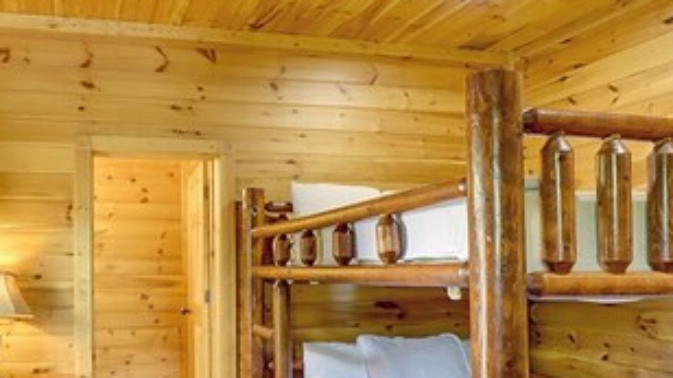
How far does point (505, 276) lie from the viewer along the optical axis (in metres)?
1.39

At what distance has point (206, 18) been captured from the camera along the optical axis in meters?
3.26

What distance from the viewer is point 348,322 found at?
11.6ft

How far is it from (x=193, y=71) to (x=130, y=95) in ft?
1.30

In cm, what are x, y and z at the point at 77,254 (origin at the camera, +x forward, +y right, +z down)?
(297, -141, 35)

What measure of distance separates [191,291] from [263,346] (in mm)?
1485

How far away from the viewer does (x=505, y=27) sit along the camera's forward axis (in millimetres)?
3798

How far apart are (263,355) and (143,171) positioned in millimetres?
2380

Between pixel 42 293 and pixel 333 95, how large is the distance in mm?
2074

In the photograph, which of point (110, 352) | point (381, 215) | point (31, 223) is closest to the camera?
point (381, 215)

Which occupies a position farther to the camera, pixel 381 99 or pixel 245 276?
pixel 381 99

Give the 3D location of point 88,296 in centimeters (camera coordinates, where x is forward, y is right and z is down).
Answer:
(296, -135, 58)

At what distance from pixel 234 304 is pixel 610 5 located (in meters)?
2.53

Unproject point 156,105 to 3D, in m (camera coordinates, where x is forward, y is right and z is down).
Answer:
(3.27, -1.03, -0.47)

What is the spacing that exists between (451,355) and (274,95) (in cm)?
178

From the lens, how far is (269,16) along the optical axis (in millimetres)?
3317

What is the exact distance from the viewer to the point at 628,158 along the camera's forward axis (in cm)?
152

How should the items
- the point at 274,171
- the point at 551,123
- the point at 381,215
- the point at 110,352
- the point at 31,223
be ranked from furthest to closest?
the point at 110,352
the point at 274,171
the point at 31,223
the point at 381,215
the point at 551,123

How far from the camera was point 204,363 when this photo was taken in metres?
3.42

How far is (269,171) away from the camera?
11.5 ft

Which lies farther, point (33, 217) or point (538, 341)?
point (538, 341)

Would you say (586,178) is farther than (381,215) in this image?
Yes

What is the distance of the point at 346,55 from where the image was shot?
3.78 m
